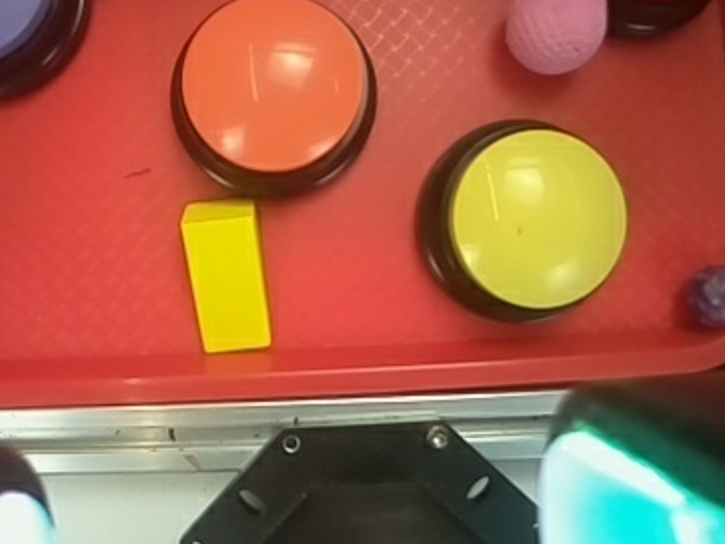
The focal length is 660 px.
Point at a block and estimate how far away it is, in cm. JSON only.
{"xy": [227, 275], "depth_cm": 27.2}
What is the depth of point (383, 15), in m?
0.29
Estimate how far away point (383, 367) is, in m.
0.27
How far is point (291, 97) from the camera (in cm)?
26.1
